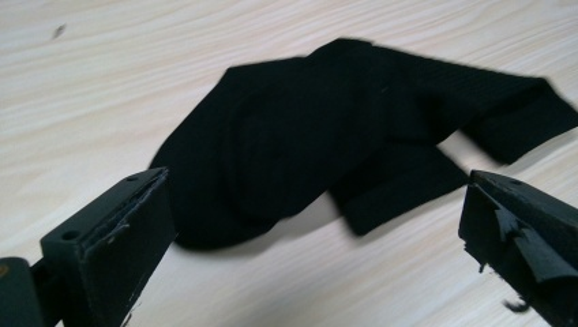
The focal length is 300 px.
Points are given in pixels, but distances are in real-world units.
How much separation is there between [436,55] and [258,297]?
210 mm

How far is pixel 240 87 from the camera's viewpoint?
19.3 centimetres

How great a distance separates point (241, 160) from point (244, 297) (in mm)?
67

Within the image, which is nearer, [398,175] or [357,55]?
[398,175]

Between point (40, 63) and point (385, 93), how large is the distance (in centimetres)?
23.8

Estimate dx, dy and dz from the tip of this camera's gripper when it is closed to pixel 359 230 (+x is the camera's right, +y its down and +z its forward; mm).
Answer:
(26, 27, 38)

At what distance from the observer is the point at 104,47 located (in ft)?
0.70

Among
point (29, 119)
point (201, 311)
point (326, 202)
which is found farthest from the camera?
point (29, 119)

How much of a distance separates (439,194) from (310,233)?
76 millimetres

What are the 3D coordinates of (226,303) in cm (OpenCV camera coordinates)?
(-2.8, 6.3, 13.4)

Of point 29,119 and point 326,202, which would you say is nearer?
point 326,202

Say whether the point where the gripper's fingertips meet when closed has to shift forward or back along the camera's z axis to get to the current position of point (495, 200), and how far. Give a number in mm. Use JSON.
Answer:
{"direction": "back", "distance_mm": 39}

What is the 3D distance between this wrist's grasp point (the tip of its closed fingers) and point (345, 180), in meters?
0.06

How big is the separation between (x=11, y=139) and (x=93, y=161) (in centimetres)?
5.4

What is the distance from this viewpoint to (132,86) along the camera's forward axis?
197 mm

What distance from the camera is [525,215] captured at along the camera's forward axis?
0.07 m

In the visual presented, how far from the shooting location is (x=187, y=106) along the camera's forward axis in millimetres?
189

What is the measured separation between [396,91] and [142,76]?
172mm

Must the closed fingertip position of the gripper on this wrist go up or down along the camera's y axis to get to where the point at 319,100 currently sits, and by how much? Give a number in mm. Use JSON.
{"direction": "up", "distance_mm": 47}

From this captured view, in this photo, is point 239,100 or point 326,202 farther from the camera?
point 239,100

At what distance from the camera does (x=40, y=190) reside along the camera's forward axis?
15.8 centimetres

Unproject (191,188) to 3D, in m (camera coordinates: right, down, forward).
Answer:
(-0.049, 0.013, 0.149)

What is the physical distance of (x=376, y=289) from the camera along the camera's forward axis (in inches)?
5.45

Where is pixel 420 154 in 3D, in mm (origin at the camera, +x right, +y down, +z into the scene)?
(78, -5, 174)

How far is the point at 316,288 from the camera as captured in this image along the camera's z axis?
0.14 m

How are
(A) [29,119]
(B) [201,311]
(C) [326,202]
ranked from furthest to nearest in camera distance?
(A) [29,119] → (C) [326,202] → (B) [201,311]

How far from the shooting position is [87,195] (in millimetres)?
158
